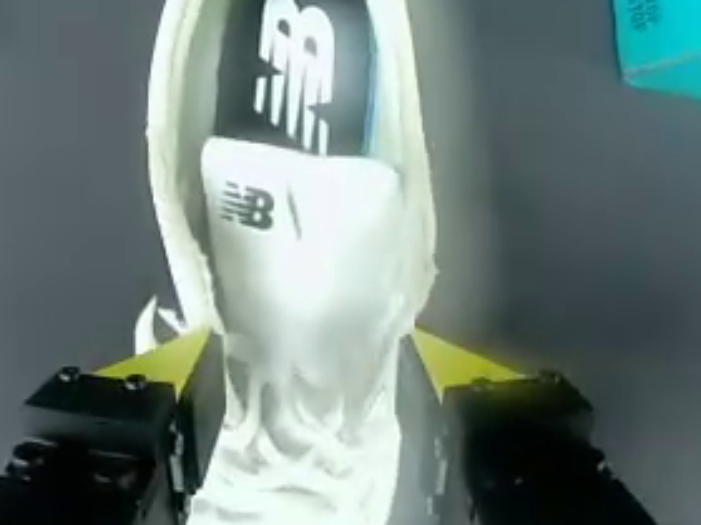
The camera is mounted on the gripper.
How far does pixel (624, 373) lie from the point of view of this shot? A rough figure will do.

26 cm.

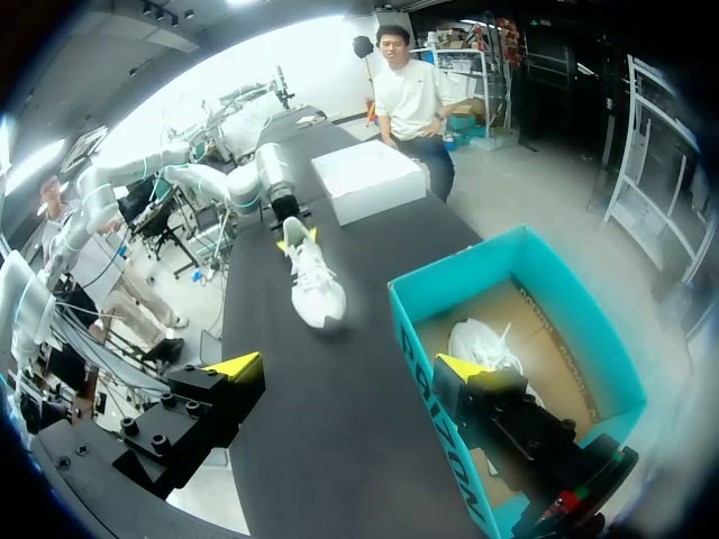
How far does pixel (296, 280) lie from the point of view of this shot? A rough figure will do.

52 cm.

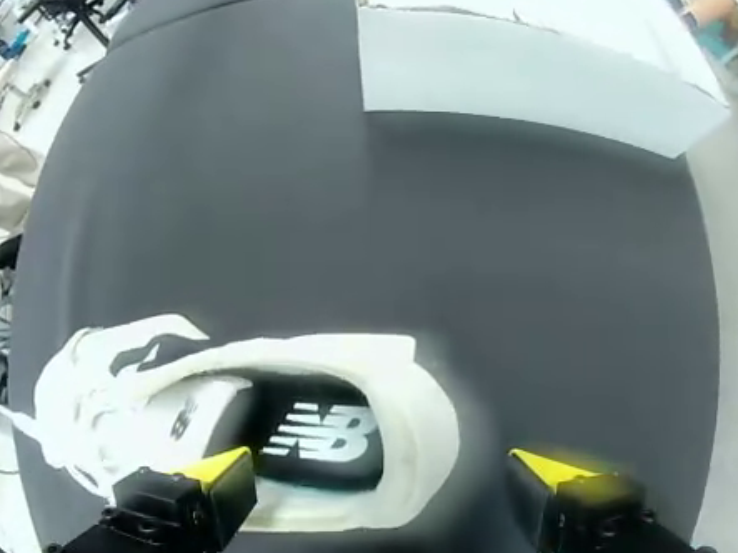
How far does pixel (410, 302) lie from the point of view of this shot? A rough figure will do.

21 cm.

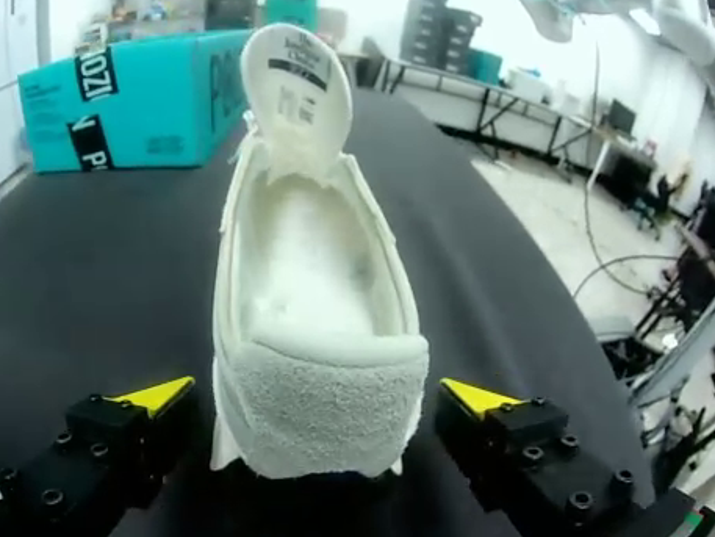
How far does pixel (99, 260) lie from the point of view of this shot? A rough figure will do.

21 cm.

